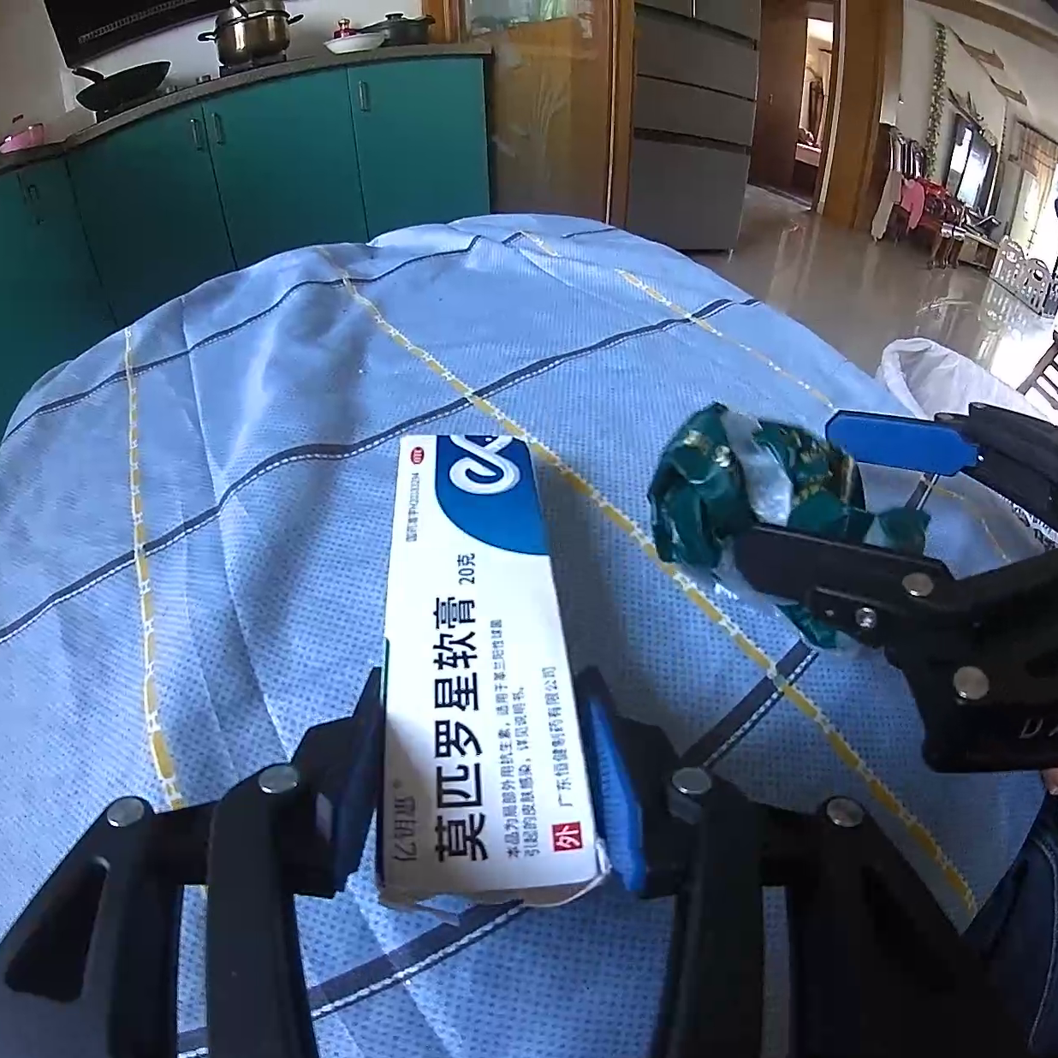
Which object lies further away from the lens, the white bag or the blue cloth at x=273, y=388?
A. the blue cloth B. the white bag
B. the white bag
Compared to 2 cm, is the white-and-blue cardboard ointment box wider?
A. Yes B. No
A. Yes
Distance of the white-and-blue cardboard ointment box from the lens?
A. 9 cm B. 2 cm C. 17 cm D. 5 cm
A. 9 cm
